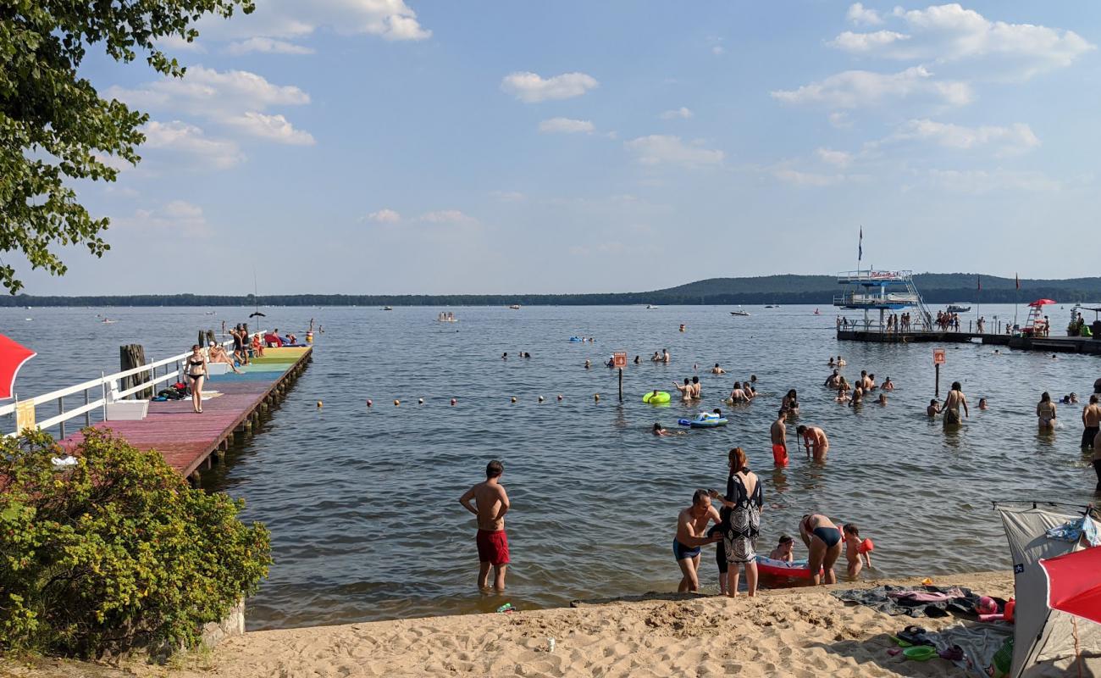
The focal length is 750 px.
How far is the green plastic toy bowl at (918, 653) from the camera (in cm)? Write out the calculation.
Edge pixels: (901, 654), (937, 651)
True span ≈ 36.0 cm
Span in the image = √((937 − 901)² + (654 − 651)²) = 36 px
Distance from the camera = focal length × true span ÷ span in the image = 750 × 36.0 ÷ 36 = 750.0 cm
